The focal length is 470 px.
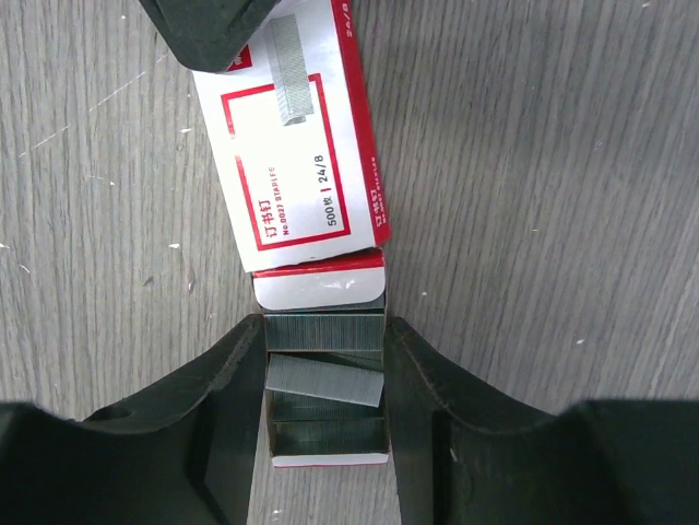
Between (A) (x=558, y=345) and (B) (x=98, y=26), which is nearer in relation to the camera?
(B) (x=98, y=26)

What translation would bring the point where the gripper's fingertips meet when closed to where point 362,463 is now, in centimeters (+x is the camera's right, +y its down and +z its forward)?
(1.2, 4.5, 0.3)

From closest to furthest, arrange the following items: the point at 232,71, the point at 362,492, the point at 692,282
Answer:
the point at 232,71
the point at 692,282
the point at 362,492

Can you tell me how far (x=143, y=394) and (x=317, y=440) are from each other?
3.07 inches

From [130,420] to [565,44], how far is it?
0.444 feet

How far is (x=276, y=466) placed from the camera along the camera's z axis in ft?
0.491

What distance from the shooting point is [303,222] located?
129 millimetres

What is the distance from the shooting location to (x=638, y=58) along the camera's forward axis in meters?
0.129

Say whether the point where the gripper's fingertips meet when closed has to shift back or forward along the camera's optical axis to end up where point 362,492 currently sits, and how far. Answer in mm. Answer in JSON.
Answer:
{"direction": "forward", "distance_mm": 20}

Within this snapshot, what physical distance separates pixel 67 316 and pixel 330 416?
91 millimetres

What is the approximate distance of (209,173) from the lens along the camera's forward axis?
13.7 centimetres

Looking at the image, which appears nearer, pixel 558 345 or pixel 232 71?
pixel 232 71

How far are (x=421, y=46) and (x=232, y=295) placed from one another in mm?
91

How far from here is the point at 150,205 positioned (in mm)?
140

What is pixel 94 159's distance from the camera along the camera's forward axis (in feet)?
0.446

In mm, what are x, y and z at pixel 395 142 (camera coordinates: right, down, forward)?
(13, -34, 135)

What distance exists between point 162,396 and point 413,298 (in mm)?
86

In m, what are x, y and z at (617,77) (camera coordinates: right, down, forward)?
(0.073, -0.050, 0.130)

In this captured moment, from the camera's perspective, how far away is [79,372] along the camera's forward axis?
0.510ft

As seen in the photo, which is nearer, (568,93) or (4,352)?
(568,93)

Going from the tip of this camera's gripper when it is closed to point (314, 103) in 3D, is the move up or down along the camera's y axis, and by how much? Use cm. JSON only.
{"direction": "up", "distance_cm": 6.0}

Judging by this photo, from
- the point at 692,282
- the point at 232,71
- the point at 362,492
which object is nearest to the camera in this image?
the point at 232,71

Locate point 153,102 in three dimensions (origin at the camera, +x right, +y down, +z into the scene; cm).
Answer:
(-5.6, -4.5, 13.2)

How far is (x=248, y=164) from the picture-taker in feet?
0.408

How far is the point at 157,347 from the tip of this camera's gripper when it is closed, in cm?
5.6

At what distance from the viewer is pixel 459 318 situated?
150mm

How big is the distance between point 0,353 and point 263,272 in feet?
0.327
